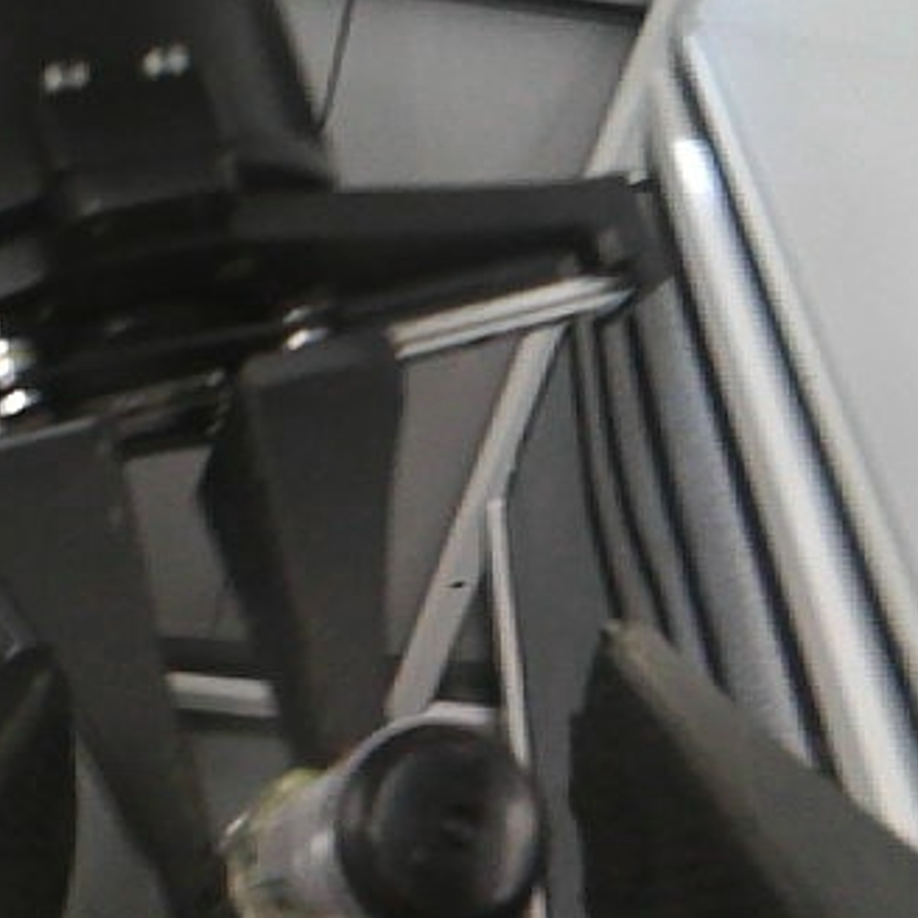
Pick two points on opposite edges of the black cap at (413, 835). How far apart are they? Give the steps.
Real size ≈ 1.4 cm
Edges: (337, 835), (541, 835)
Apparent size = 541 − 337 = 204 px
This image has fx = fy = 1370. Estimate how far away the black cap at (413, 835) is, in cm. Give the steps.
Distance from the camera = focal length × real size ÷ apparent size = 1370 × 1.4 ÷ 204 = 9.4 cm
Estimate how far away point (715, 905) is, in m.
0.086
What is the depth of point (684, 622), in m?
0.646
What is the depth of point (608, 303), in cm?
20.5
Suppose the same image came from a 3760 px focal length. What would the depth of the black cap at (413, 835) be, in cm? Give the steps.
Distance from the camera = focal length × real size ÷ apparent size = 3760 × 1.4 ÷ 204 = 25.8 cm
